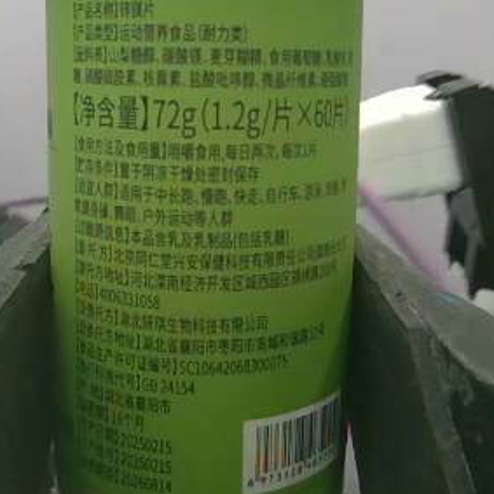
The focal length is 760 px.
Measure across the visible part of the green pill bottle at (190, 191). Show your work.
Physical size ≈ 4.5 cm
Edge pixels: (49, 191), (355, 191)
Apparent size = 355 − 49 = 306 px
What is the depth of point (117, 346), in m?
0.104
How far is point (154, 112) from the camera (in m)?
0.099
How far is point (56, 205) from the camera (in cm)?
11.3
